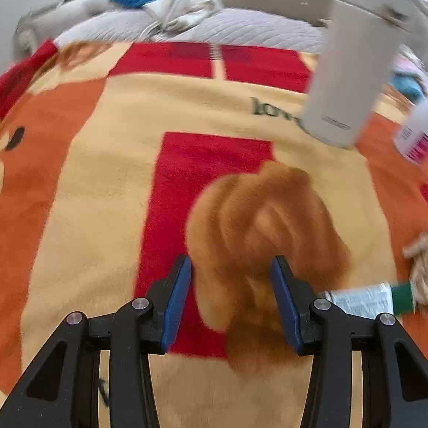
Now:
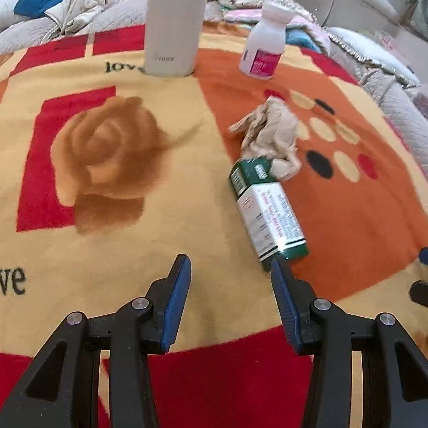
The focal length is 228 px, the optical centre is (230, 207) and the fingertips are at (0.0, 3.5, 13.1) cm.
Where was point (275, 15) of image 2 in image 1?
out of view
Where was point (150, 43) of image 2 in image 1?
[320, 96]
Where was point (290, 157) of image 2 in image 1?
out of view
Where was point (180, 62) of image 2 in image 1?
[351, 132]
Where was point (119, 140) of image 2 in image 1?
[290, 246]
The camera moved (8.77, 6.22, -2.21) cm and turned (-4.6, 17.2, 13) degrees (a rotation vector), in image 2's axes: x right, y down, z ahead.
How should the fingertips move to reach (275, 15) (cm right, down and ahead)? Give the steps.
Same point in image 1: out of view, so can't triangulate
Depth ~ 19.0 cm
Right of the camera ~ 5.2 cm
Down from the camera ~ -22.2 cm
Offset = (right, down, depth) - fingertips = (5.2, -22.2, 19.0) - (0.0, 3.5, 13.1) = (5.2, -25.7, 5.9) cm
Between the fingers? no
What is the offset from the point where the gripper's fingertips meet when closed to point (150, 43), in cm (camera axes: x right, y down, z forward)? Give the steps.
Same point in image 1: (320, 96)
Lens distortion: too large to triangulate
Depth ~ 18.5 cm
Right of the camera ~ -8.4 cm
Down from the camera ~ -17.4 cm
Offset = (right, down, depth) - fingertips = (-8.4, -17.4, 18.5) - (0.0, 3.5, 13.1) = (-8.4, -20.9, 5.4) cm
Between the fingers? no
